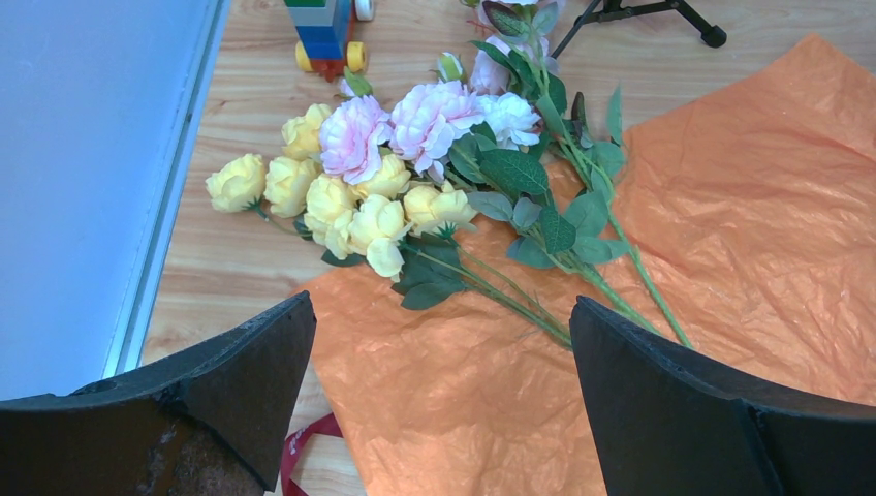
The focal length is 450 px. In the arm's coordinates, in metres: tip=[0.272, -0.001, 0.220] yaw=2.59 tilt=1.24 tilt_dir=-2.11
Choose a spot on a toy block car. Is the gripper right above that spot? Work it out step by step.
Toy block car: at (330, 36)
Spot straight below the gripper: (454, 368)
Error right in the image ≈ -0.104 m
Error up in the image ≈ 0.268 m
Image right, in the arm's axes = (cos(yaw), sin(yaw)) = (cos(2.59), sin(2.59)) = (-0.852, 0.524)
Image up, in the arm's axes = (-sin(yaw), cos(yaw)) = (-0.524, -0.852)
Move = error right × image right + error up × image up = -0.104 × (-0.852, 0.524) + 0.268 × (-0.524, -0.852) = (-0.052, -0.283) m
Target = tip + move = (0.272, -0.001) + (-0.052, -0.283) = (0.220, -0.284) m
Length of the move = √((-0.052)² + (-0.283)²) = 0.288 m
Lined up (within 0.02 m)? 0.288 ≥ 0.02, so no
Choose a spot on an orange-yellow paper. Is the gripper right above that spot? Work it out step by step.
Orange-yellow paper: at (746, 204)
Spot straight below the gripper: (454, 368)
Error right in the image ≈ 0.245 m
Error up in the image ≈ 0.132 m
Image right, in the arm's axes = (cos(yaw), sin(yaw)) = (cos(2.59), sin(2.59)) = (-0.852, 0.524)
Image up, in the arm's axes = (-sin(yaw), cos(yaw)) = (-0.524, -0.852)
Move = error right × image right + error up × image up = 0.245 × (-0.852, 0.524) + 0.132 × (-0.524, -0.852) = (-0.278, 0.016) m
Target = tip + move = (0.272, -0.001) + (-0.278, 0.016) = (-0.006, 0.015) m
Length of the move = √((-0.278)² + 0.016²) = 0.278 m
Lined up (within 0.02 m)? 0.278 ≥ 0.02, so no
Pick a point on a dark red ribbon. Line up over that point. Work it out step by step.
Dark red ribbon: at (326, 426)
Spot straight below the gripper: (454, 368)
Error right in the image ≈ -0.095 m
Error up in the image ≈ -0.043 m
Image right, in the arm's axes = (cos(yaw), sin(yaw)) = (cos(2.59), sin(2.59)) = (-0.852, 0.524)
Image up, in the arm's axes = (-sin(yaw), cos(yaw)) = (-0.524, -0.852)
Move = error right × image right + error up × image up = -0.095 × (-0.852, 0.524) + (-0.043) × (-0.524, -0.852) = (0.103, -0.013) m
Target = tip + move = (0.272, -0.001) + (0.103, -0.013) = (0.375, -0.014) m
Length of the move = √(0.103² + (-0.013)²) = 0.104 m
Lined up to begin with (within 0.02 m)? 0.104 ≥ 0.02, so no
